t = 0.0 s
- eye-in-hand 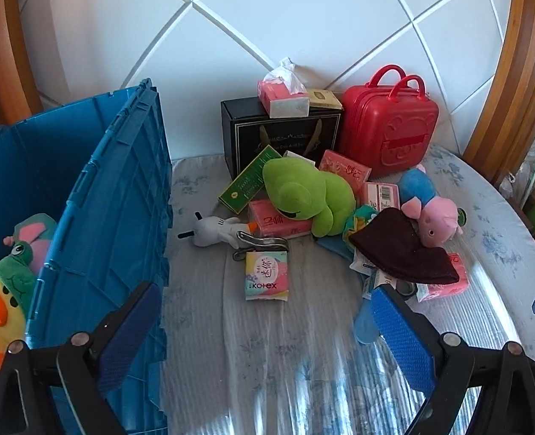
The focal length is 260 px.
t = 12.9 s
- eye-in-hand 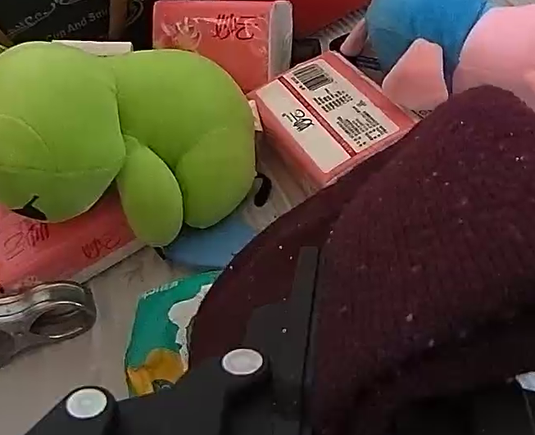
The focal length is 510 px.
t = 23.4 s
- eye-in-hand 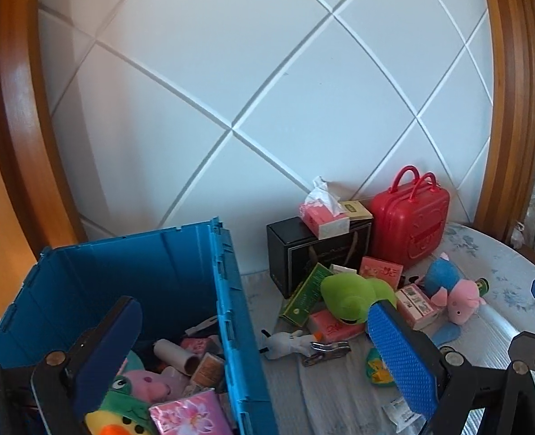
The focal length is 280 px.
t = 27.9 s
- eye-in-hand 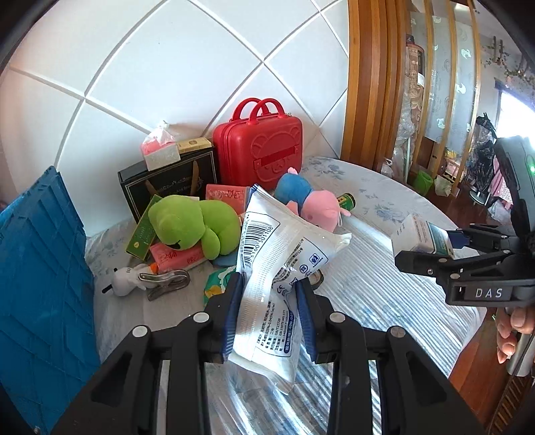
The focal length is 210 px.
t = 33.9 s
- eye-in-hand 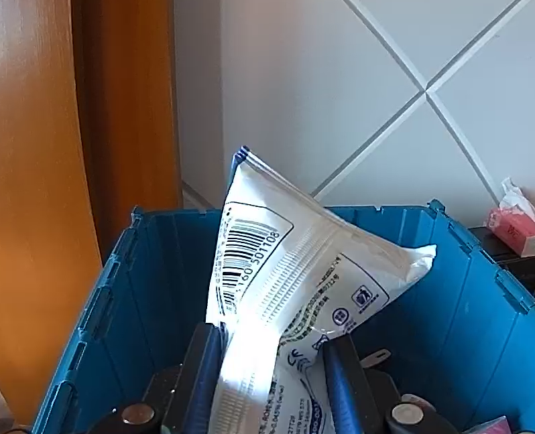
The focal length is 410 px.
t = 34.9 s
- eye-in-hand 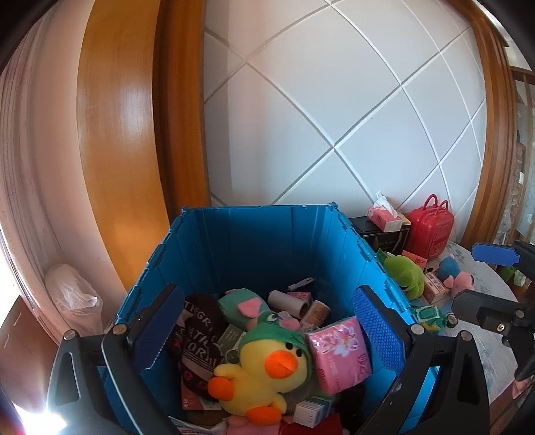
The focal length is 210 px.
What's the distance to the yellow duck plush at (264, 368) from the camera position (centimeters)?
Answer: 23.7 centimetres
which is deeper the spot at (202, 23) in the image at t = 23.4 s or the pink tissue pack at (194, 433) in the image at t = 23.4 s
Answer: The spot at (202, 23) in the image at t = 23.4 s
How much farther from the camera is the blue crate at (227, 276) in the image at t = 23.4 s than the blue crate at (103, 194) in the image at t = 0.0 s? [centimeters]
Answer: 18.3 centimetres
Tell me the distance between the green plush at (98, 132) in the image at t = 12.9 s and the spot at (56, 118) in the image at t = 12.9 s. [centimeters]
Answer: 2.8 centimetres
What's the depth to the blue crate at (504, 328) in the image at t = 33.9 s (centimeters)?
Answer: 34.6 centimetres
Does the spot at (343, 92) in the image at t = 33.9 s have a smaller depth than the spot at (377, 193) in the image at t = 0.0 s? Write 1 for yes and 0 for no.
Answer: 0
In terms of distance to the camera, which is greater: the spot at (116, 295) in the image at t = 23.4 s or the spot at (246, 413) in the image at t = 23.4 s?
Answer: The spot at (116, 295) in the image at t = 23.4 s
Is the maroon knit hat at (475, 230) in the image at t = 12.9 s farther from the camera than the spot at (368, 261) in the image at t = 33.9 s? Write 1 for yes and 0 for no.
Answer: 0
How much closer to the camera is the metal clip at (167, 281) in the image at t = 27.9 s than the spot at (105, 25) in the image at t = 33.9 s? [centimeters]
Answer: 11.2 centimetres
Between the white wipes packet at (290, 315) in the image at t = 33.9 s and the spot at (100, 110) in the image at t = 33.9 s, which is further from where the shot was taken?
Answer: The spot at (100, 110) in the image at t = 33.9 s
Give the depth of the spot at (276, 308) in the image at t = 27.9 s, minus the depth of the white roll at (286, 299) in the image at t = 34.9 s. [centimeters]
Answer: -40.2 centimetres
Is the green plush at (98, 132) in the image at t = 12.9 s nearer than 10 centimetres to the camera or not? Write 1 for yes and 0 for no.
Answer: 0
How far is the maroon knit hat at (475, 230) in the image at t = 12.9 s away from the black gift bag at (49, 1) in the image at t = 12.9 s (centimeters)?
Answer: 43.0 centimetres
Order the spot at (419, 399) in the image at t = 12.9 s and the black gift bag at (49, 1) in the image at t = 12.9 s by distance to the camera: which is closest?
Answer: The spot at (419, 399) in the image at t = 12.9 s
